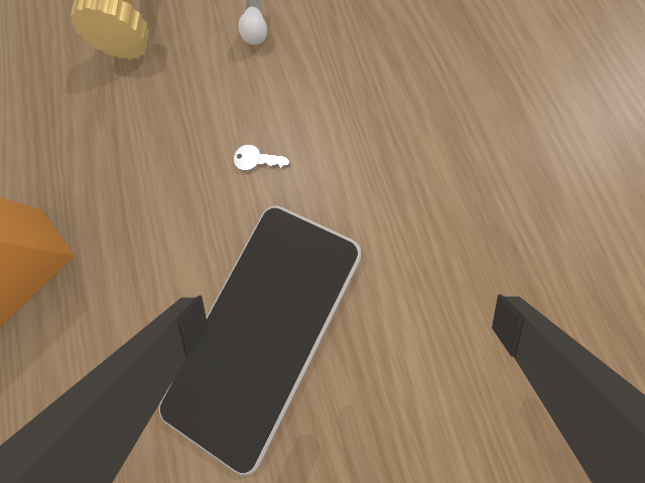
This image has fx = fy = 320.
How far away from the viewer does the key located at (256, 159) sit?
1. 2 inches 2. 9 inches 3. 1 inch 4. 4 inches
2
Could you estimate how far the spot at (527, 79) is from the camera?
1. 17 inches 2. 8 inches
2
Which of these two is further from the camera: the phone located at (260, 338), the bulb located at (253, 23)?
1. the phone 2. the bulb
2
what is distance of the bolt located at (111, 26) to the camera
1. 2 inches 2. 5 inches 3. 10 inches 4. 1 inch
3
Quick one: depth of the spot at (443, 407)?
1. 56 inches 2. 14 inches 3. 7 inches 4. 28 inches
3
